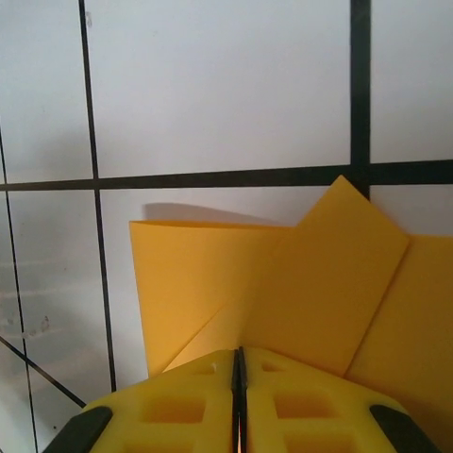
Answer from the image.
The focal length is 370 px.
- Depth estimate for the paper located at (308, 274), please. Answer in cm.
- 7.9 cm
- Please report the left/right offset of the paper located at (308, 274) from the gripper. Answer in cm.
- right by 1.4 cm
